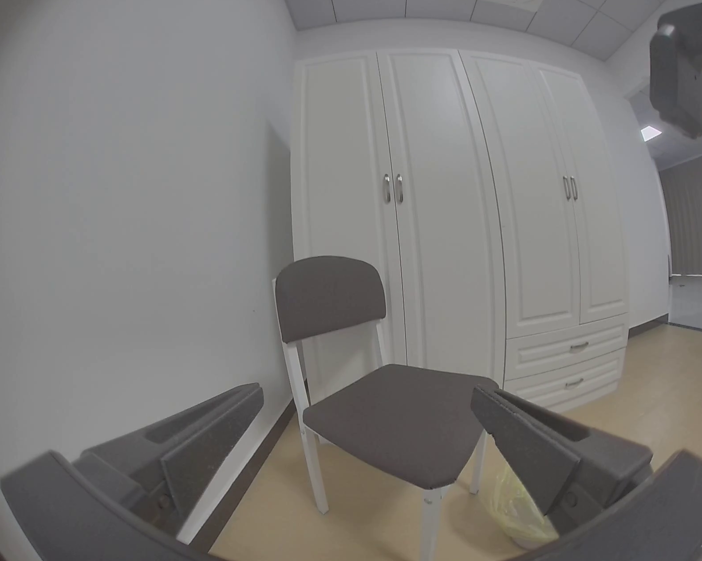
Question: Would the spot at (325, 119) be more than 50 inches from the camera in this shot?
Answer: No.

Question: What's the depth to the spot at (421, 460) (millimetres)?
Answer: About 304 millimetres.

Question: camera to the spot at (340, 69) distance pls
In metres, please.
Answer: About 0.809 metres.

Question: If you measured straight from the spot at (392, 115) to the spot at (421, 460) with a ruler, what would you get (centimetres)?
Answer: About 107.6 centimetres.

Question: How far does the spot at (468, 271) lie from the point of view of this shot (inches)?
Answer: About 30.8 inches.

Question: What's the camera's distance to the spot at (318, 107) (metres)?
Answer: About 0.829 metres.

